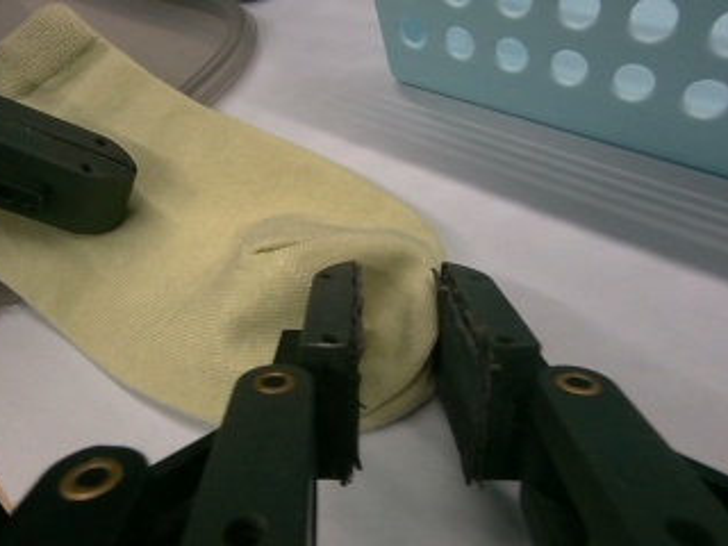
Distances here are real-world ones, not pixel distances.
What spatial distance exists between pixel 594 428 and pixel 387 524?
53mm

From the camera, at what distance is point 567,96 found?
0.126 metres

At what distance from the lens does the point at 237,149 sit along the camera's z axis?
142 millimetres

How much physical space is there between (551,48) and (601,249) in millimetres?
49

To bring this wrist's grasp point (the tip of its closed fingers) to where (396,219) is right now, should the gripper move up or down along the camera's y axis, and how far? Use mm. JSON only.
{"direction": "up", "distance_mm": 19}

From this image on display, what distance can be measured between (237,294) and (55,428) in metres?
0.066

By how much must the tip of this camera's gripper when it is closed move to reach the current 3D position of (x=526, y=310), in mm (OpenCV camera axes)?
(30, 2, 1)

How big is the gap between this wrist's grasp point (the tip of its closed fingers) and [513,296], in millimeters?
28

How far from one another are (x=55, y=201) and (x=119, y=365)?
0.051m

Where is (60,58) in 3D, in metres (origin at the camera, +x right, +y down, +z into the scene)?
(-0.100, -0.071, 0.160)

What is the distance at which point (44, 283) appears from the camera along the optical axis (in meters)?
0.129

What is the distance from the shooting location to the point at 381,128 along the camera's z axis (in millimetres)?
154

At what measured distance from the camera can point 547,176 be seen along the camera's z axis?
132 mm

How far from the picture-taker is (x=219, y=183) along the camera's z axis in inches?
5.40

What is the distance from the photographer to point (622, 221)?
0.120m

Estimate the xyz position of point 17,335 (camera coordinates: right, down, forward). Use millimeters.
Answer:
(-99, 18, 138)

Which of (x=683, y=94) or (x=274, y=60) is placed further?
(x=274, y=60)

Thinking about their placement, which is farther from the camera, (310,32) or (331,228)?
(310,32)

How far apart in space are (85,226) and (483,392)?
4.44 inches

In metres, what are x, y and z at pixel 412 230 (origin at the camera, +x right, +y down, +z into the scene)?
(0.011, -0.010, 0.114)

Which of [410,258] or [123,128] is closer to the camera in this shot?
[410,258]

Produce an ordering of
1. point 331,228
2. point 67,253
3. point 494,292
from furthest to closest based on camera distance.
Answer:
point 67,253, point 331,228, point 494,292

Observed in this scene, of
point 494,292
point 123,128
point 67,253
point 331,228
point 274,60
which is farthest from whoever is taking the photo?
point 274,60

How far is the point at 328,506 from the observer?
0.325 ft

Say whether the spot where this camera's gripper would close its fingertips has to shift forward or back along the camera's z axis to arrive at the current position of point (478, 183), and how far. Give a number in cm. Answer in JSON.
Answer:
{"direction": "forward", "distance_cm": 2.3}

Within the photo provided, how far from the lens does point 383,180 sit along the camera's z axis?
5.60 inches

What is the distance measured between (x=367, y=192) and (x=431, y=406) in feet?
0.173
